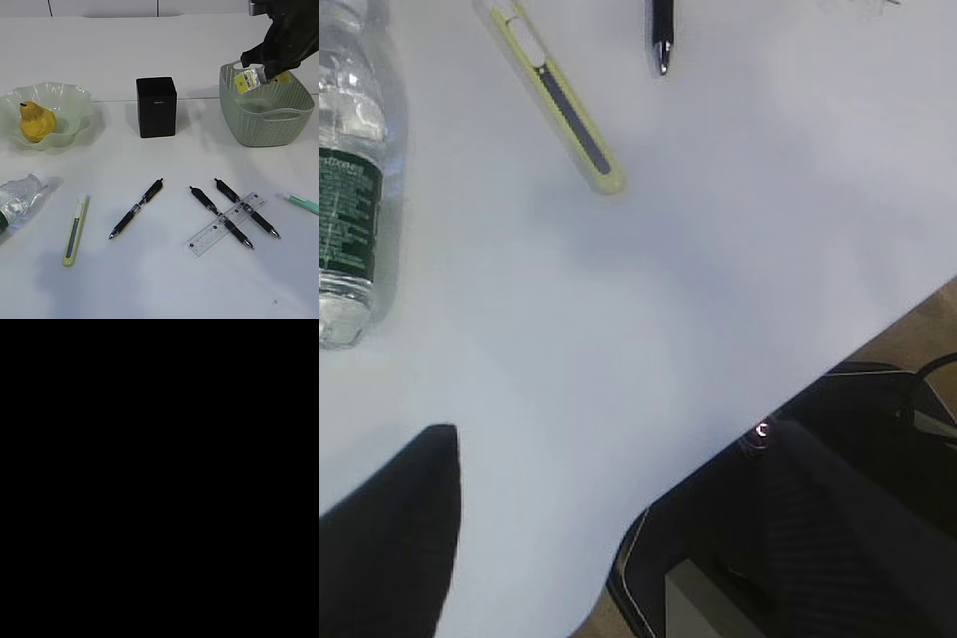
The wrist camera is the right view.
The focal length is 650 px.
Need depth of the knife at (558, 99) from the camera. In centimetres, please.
about 33.6 cm
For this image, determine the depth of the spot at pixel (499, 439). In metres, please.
about 0.316 m
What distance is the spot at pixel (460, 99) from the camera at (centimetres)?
about 33.8 cm
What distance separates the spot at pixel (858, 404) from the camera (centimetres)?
about 96.8 cm
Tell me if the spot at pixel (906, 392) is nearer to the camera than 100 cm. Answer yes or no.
yes
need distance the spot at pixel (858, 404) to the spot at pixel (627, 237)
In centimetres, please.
about 72.7 cm
